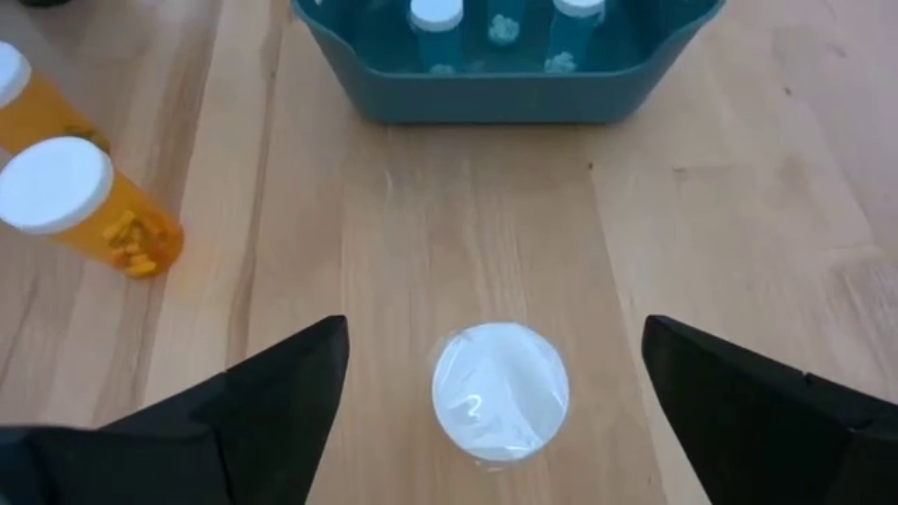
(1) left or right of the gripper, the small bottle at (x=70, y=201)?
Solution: left
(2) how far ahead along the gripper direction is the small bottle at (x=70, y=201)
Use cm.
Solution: 8 centimeters
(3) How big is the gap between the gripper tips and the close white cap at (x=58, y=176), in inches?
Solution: 8 inches
